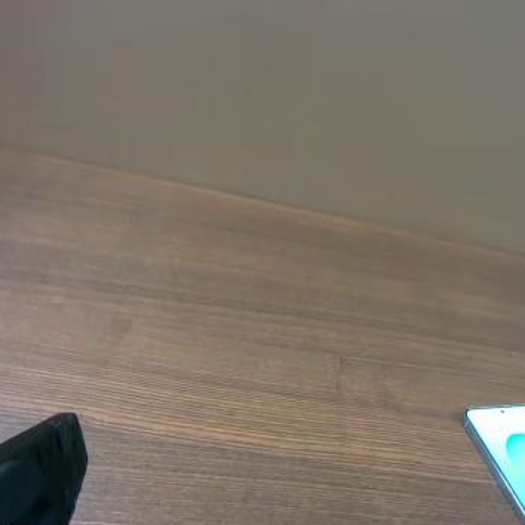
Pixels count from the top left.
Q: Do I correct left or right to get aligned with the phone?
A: Right.
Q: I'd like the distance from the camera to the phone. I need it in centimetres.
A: 35.1 cm.
